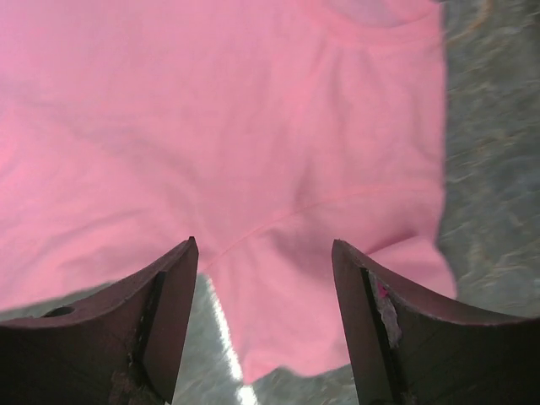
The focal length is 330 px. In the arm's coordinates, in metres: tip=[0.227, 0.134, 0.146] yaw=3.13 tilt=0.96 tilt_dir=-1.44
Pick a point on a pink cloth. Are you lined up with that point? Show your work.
Pink cloth: at (267, 130)
Spot straight below the gripper: (296, 240)
Error right in the picture ≈ -0.024 m
Error up in the picture ≈ 0.095 m
Picture right, in the arm's axes = (cos(yaw), sin(yaw)) = (cos(3.13), sin(3.13)) = (-1.000, 0.012)
Picture up, in the arm's axes = (-sin(yaw), cos(yaw)) = (-0.012, -1.000)
Move = error right · picture right + error up · picture up = -0.024 · (-1.000, 0.012) + 0.095 · (-0.012, -1.000) = (0.023, -0.095) m
New position = tip + move = (0.227, 0.134) + (0.023, -0.095) = (0.250, 0.039) m
Length of the move = √(0.023² + (-0.095)²) = 0.098 m
Lined up (within 0.02 m)? 0.098 ≥ 0.02, so no
